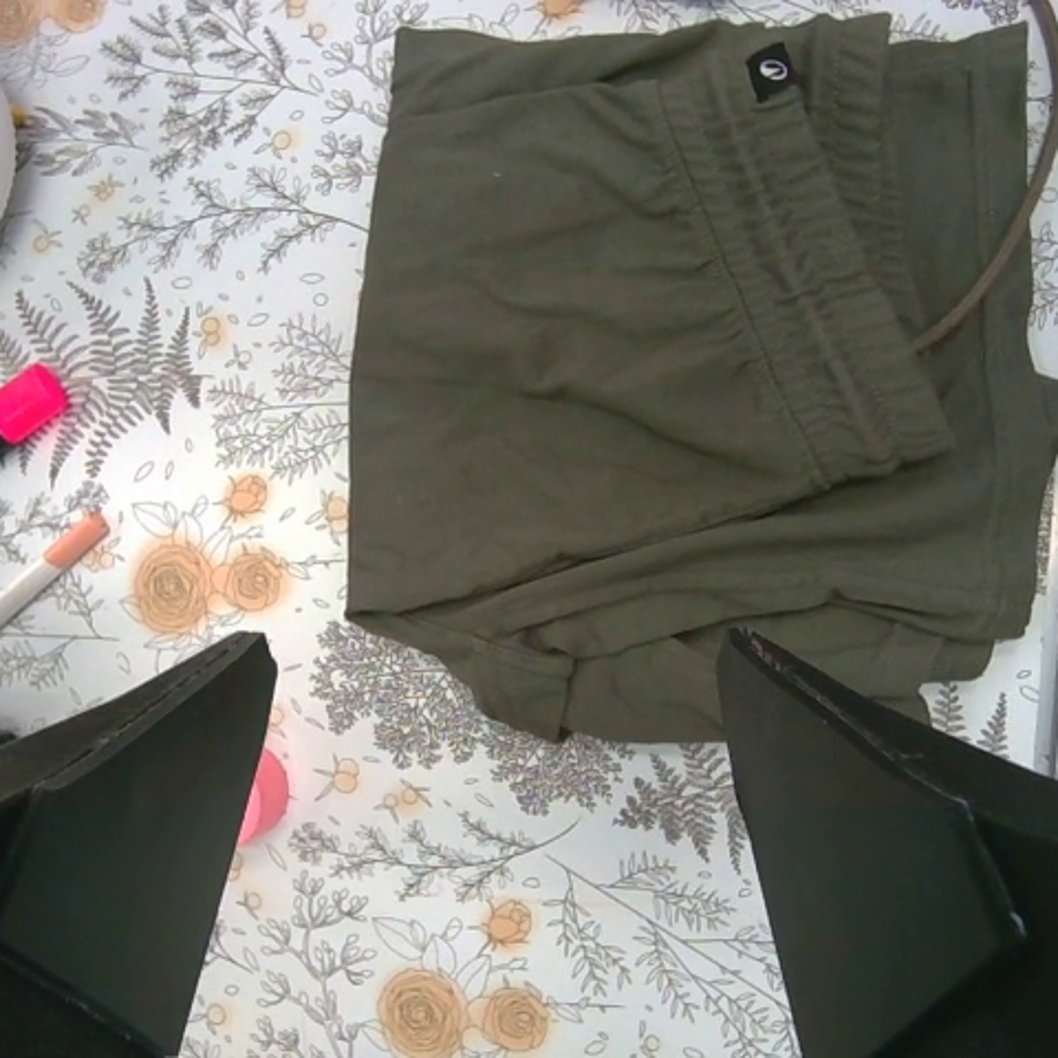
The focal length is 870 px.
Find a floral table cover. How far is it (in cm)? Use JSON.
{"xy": [468, 887], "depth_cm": 36.8}
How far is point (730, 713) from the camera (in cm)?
14.1
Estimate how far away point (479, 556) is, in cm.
35.3
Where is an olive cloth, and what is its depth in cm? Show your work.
Pixel: (655, 424)
Edge pixels: (353, 378), (1041, 378)
Size in the image = 1041 - 353 = 688 px
Physical size: about 27.3 cm
Distance = focal length * physical size / size in the image = 870 * 27.3 / 688 = 34.5 cm
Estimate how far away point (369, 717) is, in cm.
38.1
